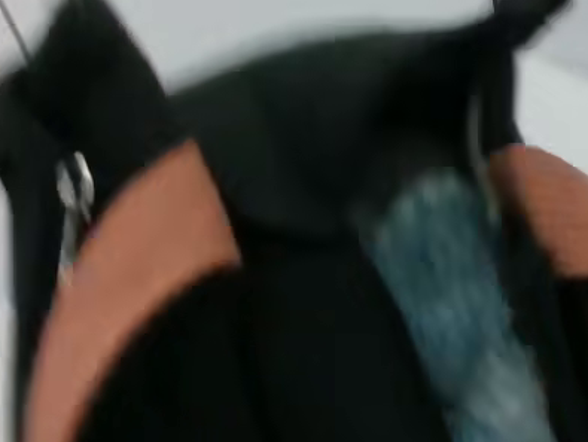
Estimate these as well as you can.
<question>Depth of pixel (550, 127) from the viewer?</question>
<answer>Around 735 mm.</answer>
<question>Pixel (533, 121): more than 2000 mm from the lens or not? Reply YES or NO.</question>
<answer>NO</answer>
<question>What's the distance to pixel (219, 45) from the camera position?</question>
<answer>784 mm from the camera.</answer>
